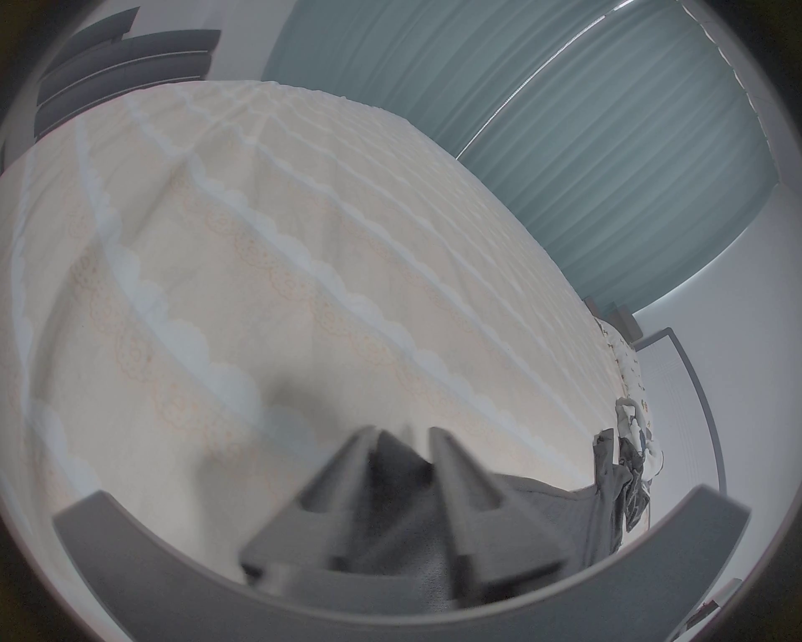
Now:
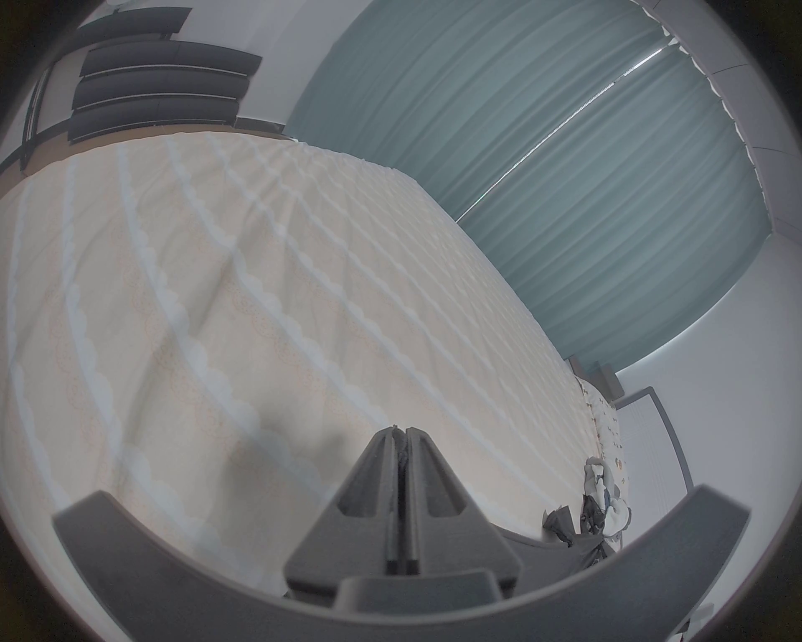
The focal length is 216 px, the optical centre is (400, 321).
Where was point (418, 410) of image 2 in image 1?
[452, 331]
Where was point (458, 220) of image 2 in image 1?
[458, 156]
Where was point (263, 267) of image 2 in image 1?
[226, 169]
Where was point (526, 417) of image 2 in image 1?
[563, 349]
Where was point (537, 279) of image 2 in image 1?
[547, 217]
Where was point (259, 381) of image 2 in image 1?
[209, 291]
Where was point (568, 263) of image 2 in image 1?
[578, 197]
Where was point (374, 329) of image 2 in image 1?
[379, 231]
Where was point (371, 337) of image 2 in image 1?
[376, 239]
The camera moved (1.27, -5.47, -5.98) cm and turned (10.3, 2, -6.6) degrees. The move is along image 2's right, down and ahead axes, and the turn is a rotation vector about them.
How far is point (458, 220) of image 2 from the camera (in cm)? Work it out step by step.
Same point in image 1: (458, 156)
Lens distortion: too large to triangulate
Estimated depth: about 132.3 cm
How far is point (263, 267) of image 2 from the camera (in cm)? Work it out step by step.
Same point in image 1: (226, 169)
Lens distortion: too large to triangulate
Estimated depth: about 19.2 cm
